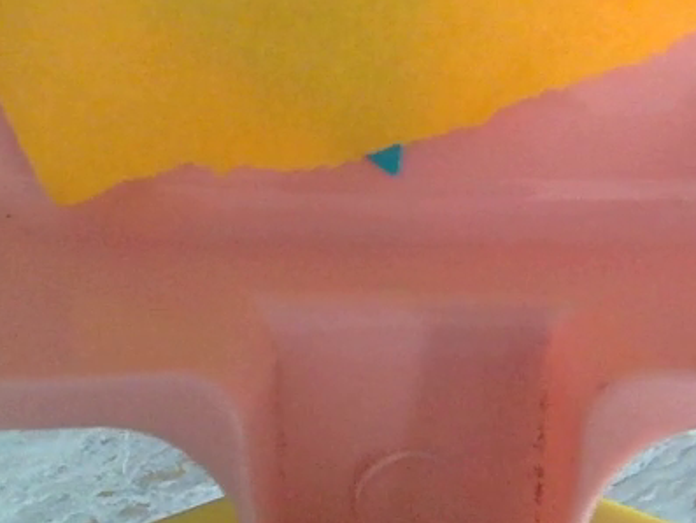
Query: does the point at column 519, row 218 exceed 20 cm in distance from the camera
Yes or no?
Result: no
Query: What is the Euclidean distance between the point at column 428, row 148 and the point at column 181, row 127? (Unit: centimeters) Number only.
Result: 2.6
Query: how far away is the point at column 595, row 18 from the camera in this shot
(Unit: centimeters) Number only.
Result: 6.5
